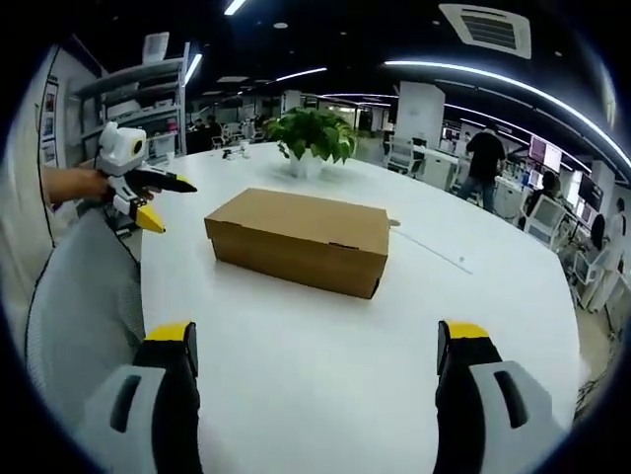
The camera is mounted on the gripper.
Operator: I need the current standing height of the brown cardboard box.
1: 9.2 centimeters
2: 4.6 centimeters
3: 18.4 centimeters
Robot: 1
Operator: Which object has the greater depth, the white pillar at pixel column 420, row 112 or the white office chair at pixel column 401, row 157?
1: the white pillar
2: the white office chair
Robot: 1
